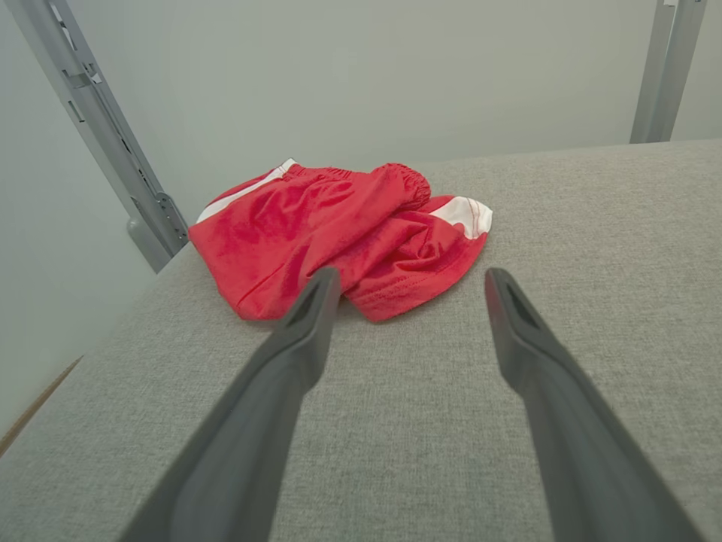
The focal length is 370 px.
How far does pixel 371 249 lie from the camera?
223 millimetres

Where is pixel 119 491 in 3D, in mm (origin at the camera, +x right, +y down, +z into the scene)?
(-115, 106, 184)

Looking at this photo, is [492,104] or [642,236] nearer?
[642,236]

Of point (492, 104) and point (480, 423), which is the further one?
point (492, 104)

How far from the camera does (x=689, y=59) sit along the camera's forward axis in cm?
52.0

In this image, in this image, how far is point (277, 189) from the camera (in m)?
0.298

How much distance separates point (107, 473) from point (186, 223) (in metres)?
0.781

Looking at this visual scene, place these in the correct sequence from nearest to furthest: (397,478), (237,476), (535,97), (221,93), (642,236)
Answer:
(237,476)
(397,478)
(642,236)
(535,97)
(221,93)

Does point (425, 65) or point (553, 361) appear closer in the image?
point (553, 361)

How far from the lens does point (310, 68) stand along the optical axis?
63.8 centimetres

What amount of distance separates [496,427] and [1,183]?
26.48 inches

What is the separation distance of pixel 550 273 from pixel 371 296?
0.368ft

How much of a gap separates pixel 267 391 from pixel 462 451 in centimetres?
11.8

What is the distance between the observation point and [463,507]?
0.142 meters

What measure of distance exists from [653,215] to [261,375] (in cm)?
28.7

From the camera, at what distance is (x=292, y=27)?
1.976 ft

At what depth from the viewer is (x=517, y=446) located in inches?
5.98

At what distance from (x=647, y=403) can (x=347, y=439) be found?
0.442ft

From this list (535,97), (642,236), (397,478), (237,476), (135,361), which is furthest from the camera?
(535,97)

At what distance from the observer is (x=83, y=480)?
19.4 cm

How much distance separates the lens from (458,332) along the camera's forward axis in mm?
201

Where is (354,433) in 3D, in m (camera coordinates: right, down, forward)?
(-0.003, 0.076, 0.174)

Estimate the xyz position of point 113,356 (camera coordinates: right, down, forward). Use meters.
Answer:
(-0.172, 0.060, 0.270)
